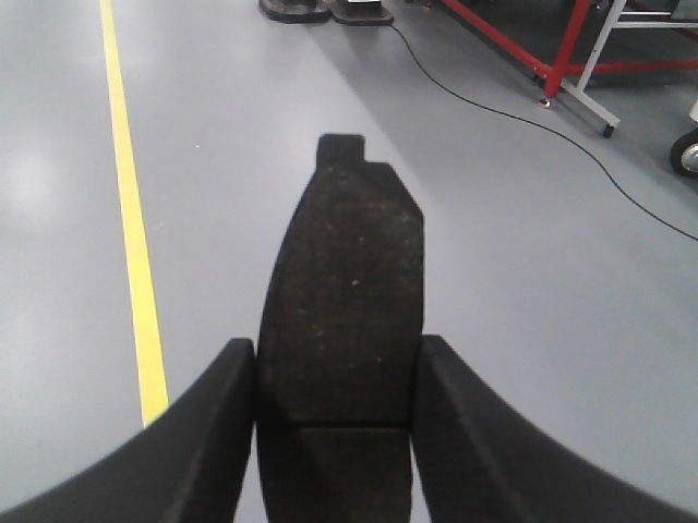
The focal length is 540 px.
How far back from the lens is the spot at pixel [517, 305]? Tell me briefly.
=> 1.56 m from the camera.
The spot at pixel [404, 82] vs the spot at pixel [620, 368]: is the first one farther from the camera? (yes/no)
=> Yes
Which one is closer up, the spot at pixel [450, 177] or the spot at pixel [26, 300]? Tell me briefly.
=> Going with the spot at pixel [26, 300].
